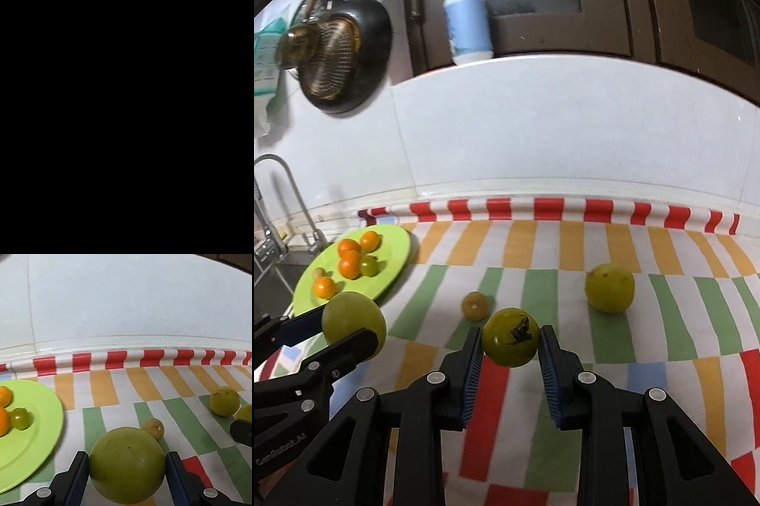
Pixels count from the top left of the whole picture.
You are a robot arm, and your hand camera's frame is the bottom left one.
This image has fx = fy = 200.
Is the large green fruit near (127, 465) small enough across to fit a 20 mm opening? True or false?
False.
Camera-wise, the large green fruit near (127, 465) or the green plate near (33, 444), which is closer?
The large green fruit.
